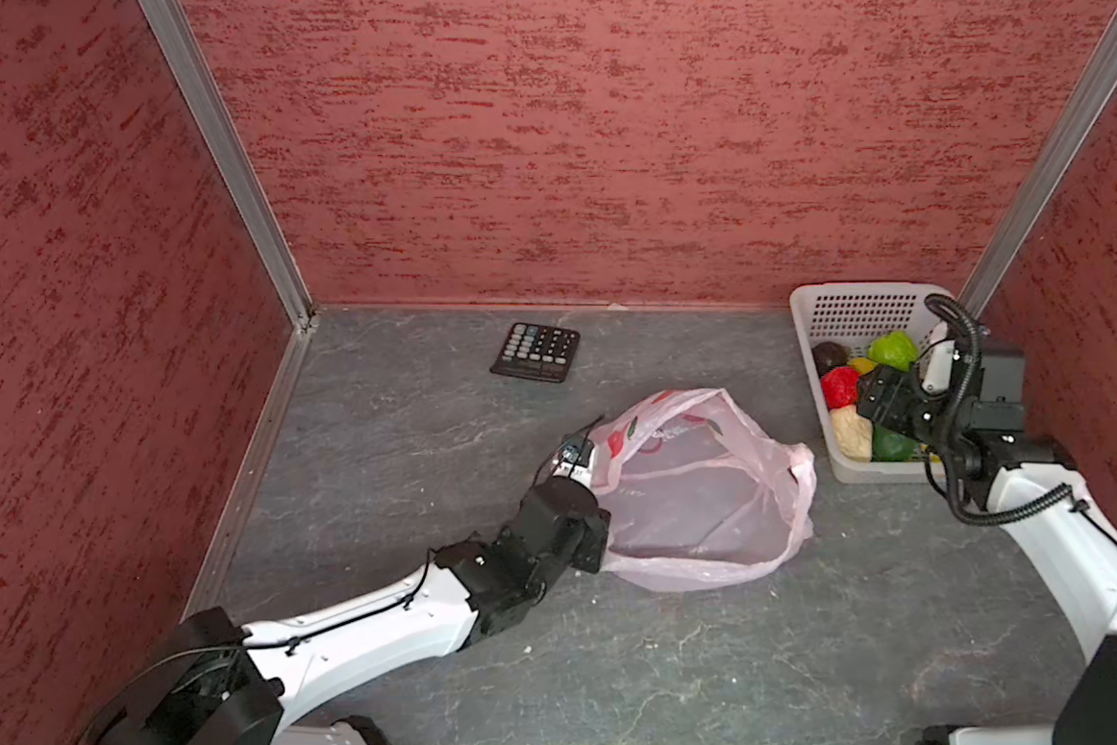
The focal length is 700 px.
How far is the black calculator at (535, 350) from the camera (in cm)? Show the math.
Actual size ≈ 12.6 cm
Endpoints: (498, 345), (572, 355)
Size in pixels = √((572 − 498)² + (355 − 345)²) = 75 px
Depth = focal length × actual size ÷ size in pixels = 700 × 12.6 ÷ 75 = 117.6 cm
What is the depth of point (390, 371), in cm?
115.4
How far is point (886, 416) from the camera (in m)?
0.78
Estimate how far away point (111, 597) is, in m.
0.79
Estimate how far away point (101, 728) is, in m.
0.45
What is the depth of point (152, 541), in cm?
86.7
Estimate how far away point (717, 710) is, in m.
0.82
